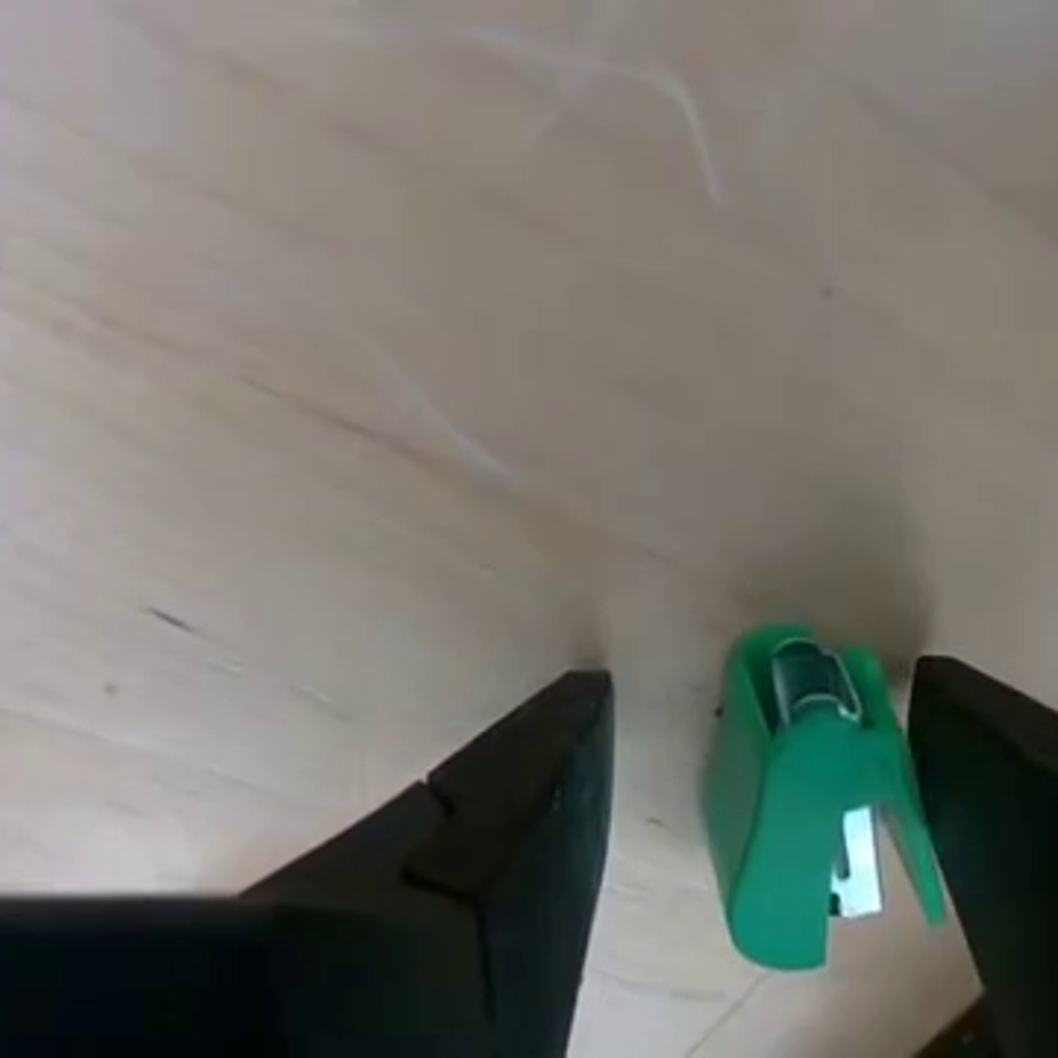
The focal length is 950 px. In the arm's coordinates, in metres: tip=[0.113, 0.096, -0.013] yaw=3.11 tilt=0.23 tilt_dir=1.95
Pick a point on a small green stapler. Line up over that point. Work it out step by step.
Small green stapler: pixel (806, 800)
Spot straight below the gripper: (753, 696)
Gap right in the picture ≈ 0.002 m
Gap up in the picture ≈ 0.002 m
Picture right, in the arm's axes = (cos(yaw), sin(yaw)) = (cos(3.11), sin(3.11)) = (-1.000, 0.032)
Picture up, in the arm's axes = (-sin(yaw), cos(yaw)) = (-0.032, -1.000)
Move = gap right * picture right + gap up * picture up = 0.002 * (-1.000, 0.032) + 0.002 * (-0.032, -1.000) = (-0.002, -0.002) m
New position = tip + move = (0.113, 0.096) + (-0.002, -0.002) = (0.111, 0.094) m
Distance to move = sqrt((-0.002)^2 + (-0.002)^2) = 0.003 m
Already lined up (within 0.02 m)? 0.003 < 0.02, so yes
